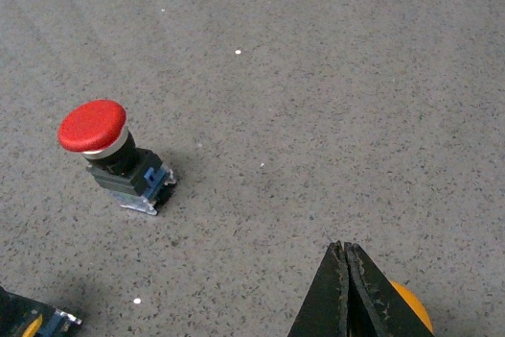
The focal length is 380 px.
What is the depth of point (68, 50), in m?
0.42
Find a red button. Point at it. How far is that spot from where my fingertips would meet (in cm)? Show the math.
Where the fingertips would meet: at (329, 254), depth ≈ 10.0 cm
Red button: at (91, 128), depth ≈ 21.6 cm
Forward = object depth − fingertip depth = 21.6 − 10.0 = 11.6 cm
Right of the fingertips ≈ -12.6 cm
Down from the fingertips ≈ -4.6 cm
Distance = √(forward² + right² + down²) = √(11.6² + (-12.6)² + (-4.6)²) = 17.7 cm
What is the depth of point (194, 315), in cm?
22.0
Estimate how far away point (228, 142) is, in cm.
30.2
